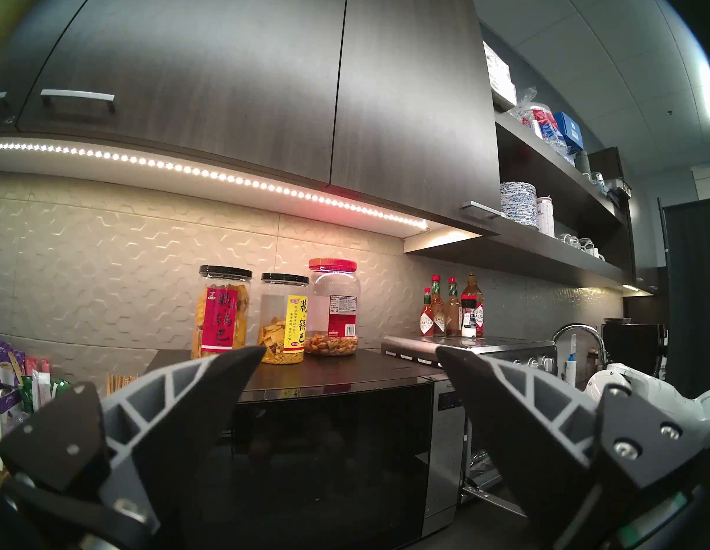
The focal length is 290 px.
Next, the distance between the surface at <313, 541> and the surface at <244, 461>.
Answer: 0.169 meters.
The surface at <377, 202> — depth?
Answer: 0.510 meters.
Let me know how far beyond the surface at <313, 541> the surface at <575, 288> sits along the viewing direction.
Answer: 1.359 meters.
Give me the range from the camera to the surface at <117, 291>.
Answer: 0.549 meters.
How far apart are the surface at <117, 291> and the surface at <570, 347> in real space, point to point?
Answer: 2.090 meters.
